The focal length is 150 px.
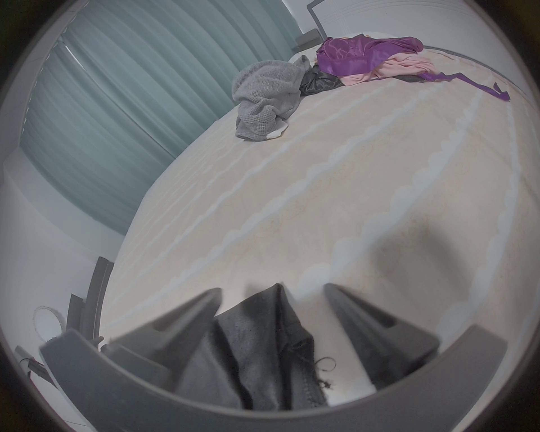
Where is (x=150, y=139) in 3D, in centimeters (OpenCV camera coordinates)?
(-112.9, -72.1, 103.8)

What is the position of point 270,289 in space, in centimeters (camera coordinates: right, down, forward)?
(0.1, 5.2, 9.7)

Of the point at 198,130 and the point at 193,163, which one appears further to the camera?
the point at 198,130

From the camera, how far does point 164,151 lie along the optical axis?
1.17 metres

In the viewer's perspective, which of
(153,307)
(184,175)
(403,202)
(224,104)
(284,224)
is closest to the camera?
(403,202)

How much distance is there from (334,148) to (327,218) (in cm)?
8.7

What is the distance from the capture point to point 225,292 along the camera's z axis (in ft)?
0.38

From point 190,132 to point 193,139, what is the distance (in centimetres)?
6.8

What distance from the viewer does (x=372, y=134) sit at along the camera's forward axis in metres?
0.12

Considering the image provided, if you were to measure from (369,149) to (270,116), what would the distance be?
6.13 inches

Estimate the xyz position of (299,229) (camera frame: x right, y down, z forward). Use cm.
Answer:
(2.4, 1.0, 11.4)

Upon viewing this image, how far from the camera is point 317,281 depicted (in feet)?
0.28

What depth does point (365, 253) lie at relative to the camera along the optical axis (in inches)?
3.15

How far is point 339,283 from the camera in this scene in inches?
3.14

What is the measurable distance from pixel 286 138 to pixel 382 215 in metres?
0.17

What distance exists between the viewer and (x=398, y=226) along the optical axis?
7.6cm

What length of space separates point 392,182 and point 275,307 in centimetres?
12.5

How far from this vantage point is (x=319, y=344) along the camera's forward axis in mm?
65

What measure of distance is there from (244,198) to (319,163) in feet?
0.31

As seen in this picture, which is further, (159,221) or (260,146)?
(159,221)

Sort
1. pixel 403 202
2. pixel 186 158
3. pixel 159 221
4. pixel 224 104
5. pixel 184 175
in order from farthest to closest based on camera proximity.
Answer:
pixel 224 104
pixel 186 158
pixel 184 175
pixel 159 221
pixel 403 202

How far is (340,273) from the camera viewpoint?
8.2 cm

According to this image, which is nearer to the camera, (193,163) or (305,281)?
(305,281)
